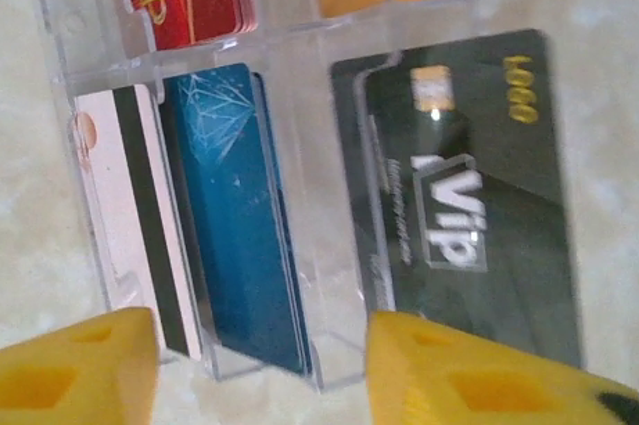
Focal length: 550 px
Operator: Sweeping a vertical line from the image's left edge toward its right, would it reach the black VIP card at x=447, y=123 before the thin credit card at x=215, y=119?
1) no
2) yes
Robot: 1
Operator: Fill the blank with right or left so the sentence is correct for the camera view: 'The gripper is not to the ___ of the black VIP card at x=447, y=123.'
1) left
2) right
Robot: 2
